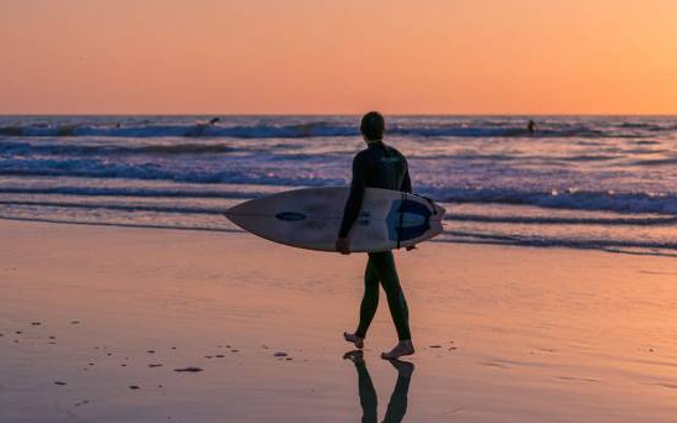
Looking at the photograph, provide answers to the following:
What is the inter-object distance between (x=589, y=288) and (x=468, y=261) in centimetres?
189

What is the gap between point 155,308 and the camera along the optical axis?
27.3ft

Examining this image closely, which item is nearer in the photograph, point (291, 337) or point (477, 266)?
point (291, 337)

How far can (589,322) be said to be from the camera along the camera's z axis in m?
8.08

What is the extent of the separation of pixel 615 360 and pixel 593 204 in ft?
38.8

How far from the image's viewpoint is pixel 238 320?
7.89 meters

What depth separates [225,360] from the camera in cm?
655

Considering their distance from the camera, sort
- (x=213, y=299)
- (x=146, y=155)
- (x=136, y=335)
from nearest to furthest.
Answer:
(x=136, y=335), (x=213, y=299), (x=146, y=155)

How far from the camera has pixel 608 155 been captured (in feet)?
124

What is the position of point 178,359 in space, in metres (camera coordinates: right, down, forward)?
(-1.04, 0.96, 6.56)

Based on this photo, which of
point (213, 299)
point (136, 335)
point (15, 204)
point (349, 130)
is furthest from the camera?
point (349, 130)

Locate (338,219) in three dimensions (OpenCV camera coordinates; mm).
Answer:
(0, 63, 7863)

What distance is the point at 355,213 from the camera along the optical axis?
6.93 metres

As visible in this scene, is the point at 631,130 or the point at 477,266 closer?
the point at 477,266

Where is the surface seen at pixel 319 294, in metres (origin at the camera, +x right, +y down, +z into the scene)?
(-0.17, 0.76, 9.16)

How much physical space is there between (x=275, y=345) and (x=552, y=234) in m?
7.78

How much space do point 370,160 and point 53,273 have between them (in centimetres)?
442

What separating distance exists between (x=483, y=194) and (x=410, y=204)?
506 inches

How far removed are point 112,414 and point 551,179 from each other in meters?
20.4

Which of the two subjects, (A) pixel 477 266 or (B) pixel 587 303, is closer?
(B) pixel 587 303

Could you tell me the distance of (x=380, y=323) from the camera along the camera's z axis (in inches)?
318

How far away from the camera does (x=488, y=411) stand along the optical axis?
5484mm

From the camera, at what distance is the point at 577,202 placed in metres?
18.5
